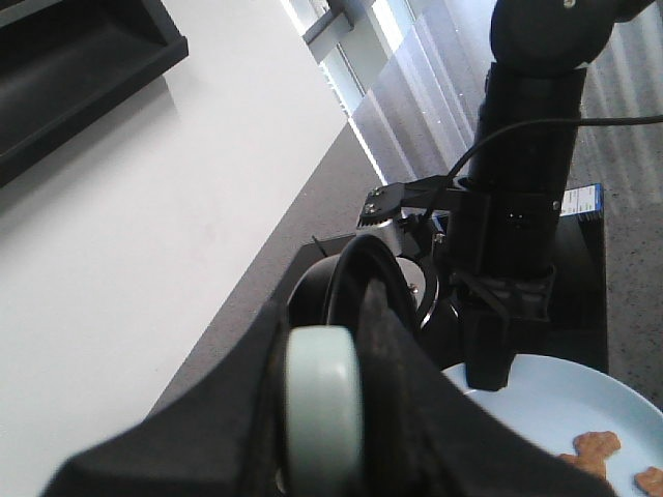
The 3D distance between the spot at pixel (226, 312) and the spot at pixel (254, 32) comes to 20.3in.
Of the spot at pixel (459, 432) and the spot at pixel (358, 64), the camera is closer to the spot at pixel (459, 432).
Of the spot at pixel (330, 213) and the spot at pixel (645, 201), the camera is closer to the spot at pixel (645, 201).
